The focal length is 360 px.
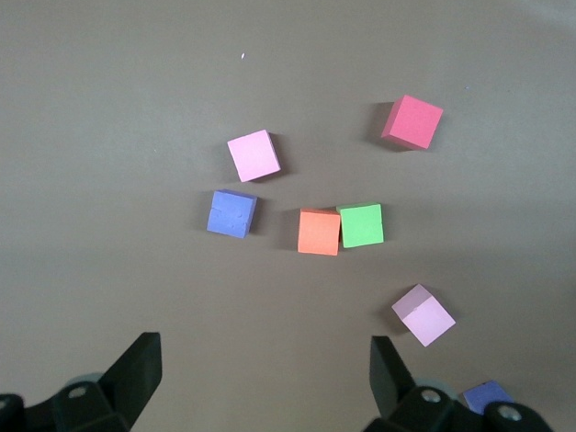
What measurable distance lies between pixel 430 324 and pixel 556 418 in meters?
0.331

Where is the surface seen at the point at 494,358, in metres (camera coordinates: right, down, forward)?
(0.362, 0.251, 0.615)

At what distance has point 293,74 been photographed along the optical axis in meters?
0.565

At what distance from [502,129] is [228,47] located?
45.6 centimetres

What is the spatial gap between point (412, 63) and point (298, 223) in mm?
311

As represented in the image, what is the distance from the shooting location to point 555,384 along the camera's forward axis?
618 millimetres

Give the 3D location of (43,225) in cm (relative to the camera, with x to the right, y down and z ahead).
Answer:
(-41.7, 1.7, 60.2)

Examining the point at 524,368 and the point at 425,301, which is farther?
the point at 524,368

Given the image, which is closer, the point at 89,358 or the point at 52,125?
the point at 52,125

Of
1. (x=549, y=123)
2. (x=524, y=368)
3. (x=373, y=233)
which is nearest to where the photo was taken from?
(x=373, y=233)

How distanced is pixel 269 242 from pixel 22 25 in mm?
520

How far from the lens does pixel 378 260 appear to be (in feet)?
1.967

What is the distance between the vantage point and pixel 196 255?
1.980 feet

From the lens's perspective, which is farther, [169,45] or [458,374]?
[458,374]

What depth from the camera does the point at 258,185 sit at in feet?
1.928

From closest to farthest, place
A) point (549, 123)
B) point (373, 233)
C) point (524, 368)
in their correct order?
point (373, 233), point (549, 123), point (524, 368)

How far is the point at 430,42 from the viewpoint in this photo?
0.555 meters

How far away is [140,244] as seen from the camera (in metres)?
0.603

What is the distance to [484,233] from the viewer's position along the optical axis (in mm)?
590

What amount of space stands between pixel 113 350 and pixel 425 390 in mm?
653

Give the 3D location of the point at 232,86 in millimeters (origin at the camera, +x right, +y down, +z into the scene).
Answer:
(-88, -206, 569)

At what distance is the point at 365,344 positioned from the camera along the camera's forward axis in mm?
617

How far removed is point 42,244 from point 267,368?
445 millimetres
